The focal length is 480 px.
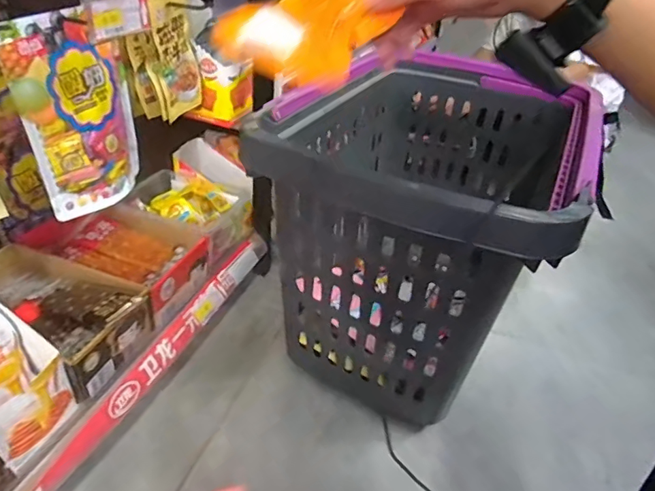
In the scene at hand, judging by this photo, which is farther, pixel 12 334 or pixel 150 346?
pixel 150 346

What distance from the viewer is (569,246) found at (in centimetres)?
47.5

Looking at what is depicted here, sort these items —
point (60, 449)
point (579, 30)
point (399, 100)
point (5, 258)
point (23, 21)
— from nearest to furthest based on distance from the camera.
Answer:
point (579, 30)
point (23, 21)
point (60, 449)
point (5, 258)
point (399, 100)

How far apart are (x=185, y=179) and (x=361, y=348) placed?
1.631 feet

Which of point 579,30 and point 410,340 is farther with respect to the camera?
point 410,340

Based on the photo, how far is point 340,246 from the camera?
0.618 meters

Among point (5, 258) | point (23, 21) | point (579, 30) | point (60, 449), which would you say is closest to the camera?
point (579, 30)

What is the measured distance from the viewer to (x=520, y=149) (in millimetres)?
957

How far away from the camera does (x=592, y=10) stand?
0.374 meters

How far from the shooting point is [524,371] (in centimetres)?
92.9

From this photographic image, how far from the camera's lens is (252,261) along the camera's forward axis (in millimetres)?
979

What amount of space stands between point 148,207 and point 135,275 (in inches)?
6.61

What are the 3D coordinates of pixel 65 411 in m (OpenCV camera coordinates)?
(-0.340, 0.216, 0.623)

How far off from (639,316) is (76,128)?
1.200 meters

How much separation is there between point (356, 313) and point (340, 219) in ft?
0.526

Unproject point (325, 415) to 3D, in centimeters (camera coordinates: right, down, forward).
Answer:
(-0.4, 28.5, 80.6)

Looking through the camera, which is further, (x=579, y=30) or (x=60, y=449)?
(x=60, y=449)

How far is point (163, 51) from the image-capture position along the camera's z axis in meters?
0.718

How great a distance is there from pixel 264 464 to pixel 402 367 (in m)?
0.259

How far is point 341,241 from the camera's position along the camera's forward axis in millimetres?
610

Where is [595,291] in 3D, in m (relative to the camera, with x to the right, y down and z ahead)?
(0.628, 0.108, 1.127)

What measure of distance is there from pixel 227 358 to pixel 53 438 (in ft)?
1.093

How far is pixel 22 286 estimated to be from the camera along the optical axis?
2.489ft
